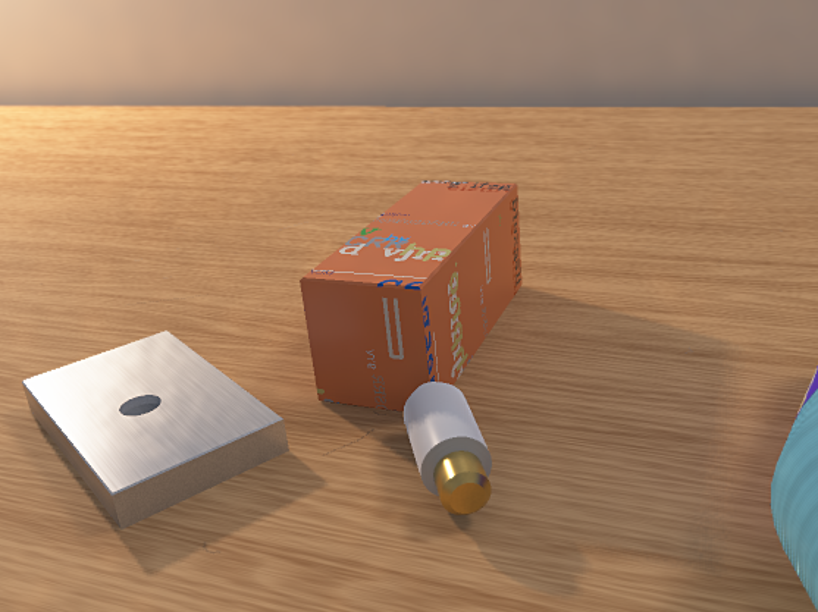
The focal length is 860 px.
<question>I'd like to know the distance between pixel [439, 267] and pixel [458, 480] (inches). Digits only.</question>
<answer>3</answer>
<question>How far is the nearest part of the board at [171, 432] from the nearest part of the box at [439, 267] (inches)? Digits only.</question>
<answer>1</answer>
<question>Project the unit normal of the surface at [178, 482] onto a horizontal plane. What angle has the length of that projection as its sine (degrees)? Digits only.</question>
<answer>90</answer>
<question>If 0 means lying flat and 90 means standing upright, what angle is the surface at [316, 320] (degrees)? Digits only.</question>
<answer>90</answer>
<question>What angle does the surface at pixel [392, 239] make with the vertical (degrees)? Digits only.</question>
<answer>90</answer>
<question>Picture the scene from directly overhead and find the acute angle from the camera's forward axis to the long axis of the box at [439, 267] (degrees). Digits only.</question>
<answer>25</answer>
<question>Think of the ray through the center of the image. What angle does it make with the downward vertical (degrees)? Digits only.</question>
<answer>66</answer>
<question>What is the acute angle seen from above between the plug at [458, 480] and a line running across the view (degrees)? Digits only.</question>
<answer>81</answer>
